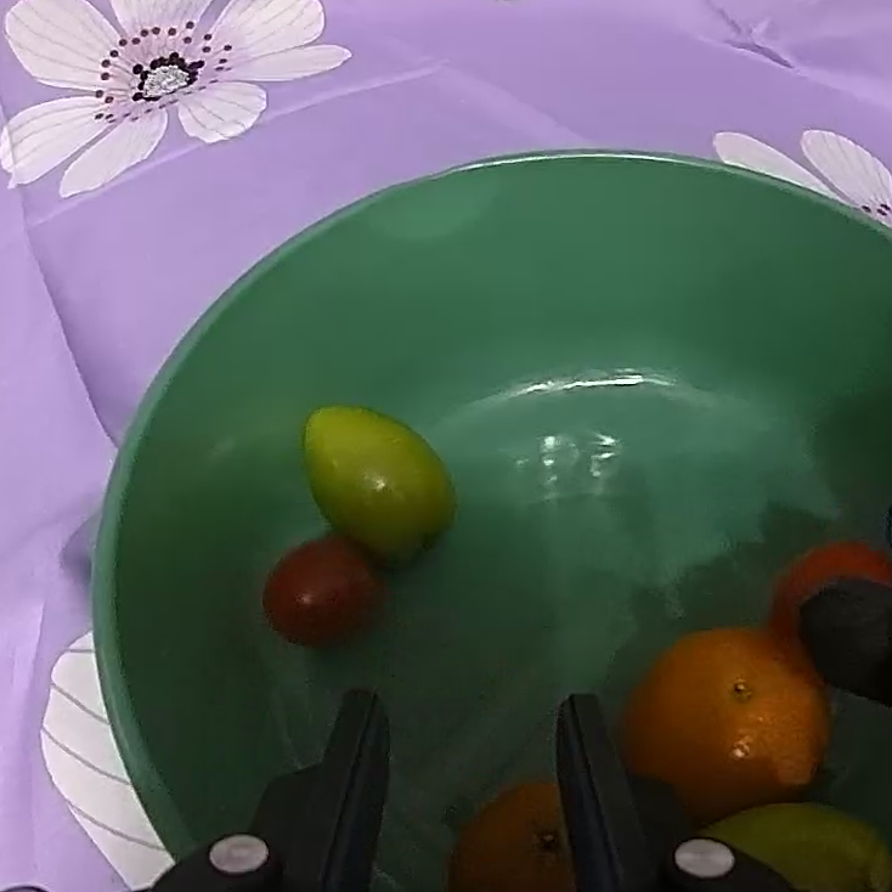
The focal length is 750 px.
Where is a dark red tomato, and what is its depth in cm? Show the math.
Position in the image: (327, 586)
Edge pixels: (267, 619), (374, 566)
Apparent size = √((374 − 267)² + (619 − 566)²) = 119 px
Physical size ≈ 2.9 cm
Depth = focal length × physical size ÷ apparent size = 750 × 2.9 ÷ 119 = 18.3 cm
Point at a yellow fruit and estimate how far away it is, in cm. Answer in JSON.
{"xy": [819, 850], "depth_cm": 10.8}
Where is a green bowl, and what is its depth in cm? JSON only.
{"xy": [671, 378], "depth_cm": 21.7}
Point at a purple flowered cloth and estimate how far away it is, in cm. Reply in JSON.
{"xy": [272, 33], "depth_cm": 42.3}
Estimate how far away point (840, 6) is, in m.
0.41
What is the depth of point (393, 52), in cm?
40.1
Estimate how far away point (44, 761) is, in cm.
15.4
